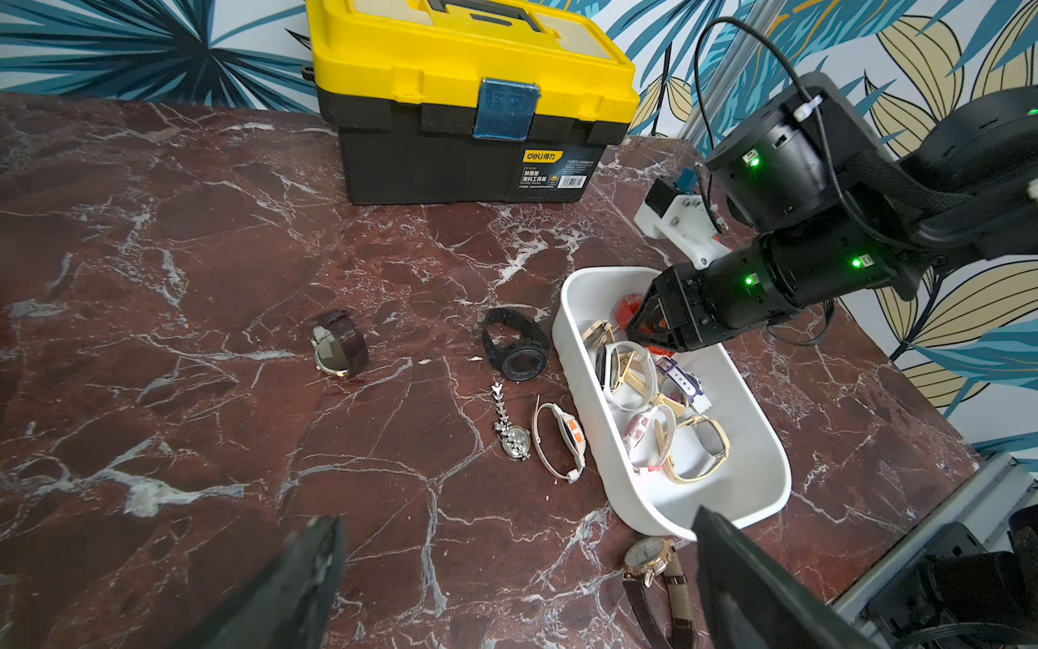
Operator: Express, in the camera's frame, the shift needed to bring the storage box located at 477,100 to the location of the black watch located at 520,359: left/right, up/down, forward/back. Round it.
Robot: 4 cm to the right, 24 cm down and 3 cm back
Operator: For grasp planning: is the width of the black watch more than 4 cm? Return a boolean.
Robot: True
